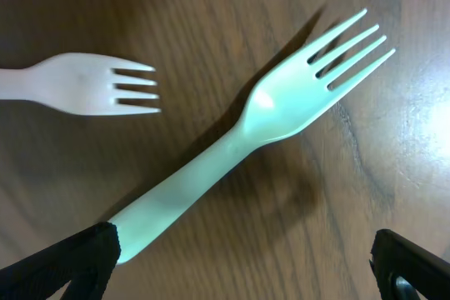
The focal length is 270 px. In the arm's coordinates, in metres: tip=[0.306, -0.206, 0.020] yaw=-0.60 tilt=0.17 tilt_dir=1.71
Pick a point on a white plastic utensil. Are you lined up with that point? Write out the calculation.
White plastic utensil: pixel (68, 82)
Going straight down, the gripper lands at: (251, 202)
Offset right in the picture ~ -0.079 m
Offset up in the picture ~ 0.054 m
Picture right, in the arm's axes = (cos(yaw), sin(yaw)) = (cos(-0.60), sin(-0.60)) = (0.825, -0.565)
Picture up, in the arm's axes = (-sin(yaw), cos(yaw)) = (0.565, 0.825)
Move = offset right * picture right + offset up * picture up = -0.079 * (0.825, -0.565) + 0.054 * (0.565, 0.825) = (-0.035, 0.089) m
Target = tip + move = (0.306, -0.206) + (-0.035, 0.089) = (0.271, -0.117) m
Distance to move = sqrt((-0.035)**2 + 0.089**2) = 0.096 m
Lined up (within 0.02 m)? 0.096 >= 0.02, so no
